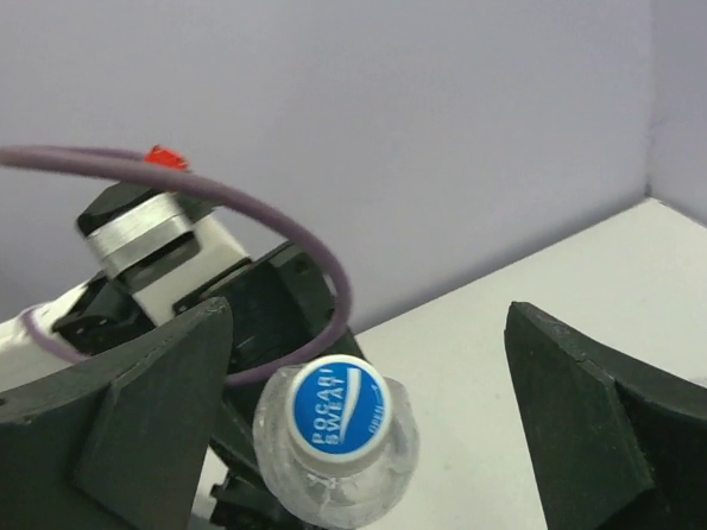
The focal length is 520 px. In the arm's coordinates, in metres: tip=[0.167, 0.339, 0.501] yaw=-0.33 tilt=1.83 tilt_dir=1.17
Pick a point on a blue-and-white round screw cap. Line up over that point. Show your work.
Blue-and-white round screw cap: at (334, 429)
Going straight down, the gripper lands: below the picture
Gap right in the picture: about -0.025 m
Gap up in the picture: about -0.004 m
Picture right, in the arm's axes = (cos(yaw), sin(yaw)) = (cos(-0.33), sin(-0.33)) = (0.946, -0.324)
Picture up, in the arm's axes = (-sin(yaw), cos(yaw)) = (0.324, 0.946)
Move = gap right * picture right + gap up * picture up = -0.025 * (0.946, -0.324) + (-0.004) * (0.324, 0.946) = (-0.025, 0.004) m
Goal = tip + move = (0.167, 0.339) + (-0.025, 0.004) = (0.142, 0.343) m
Length of the move = sqrt((-0.025)^2 + 0.004^2) = 0.025 m
Lined up before moving (within 0.02 m)? 0.025 >= 0.02, so no
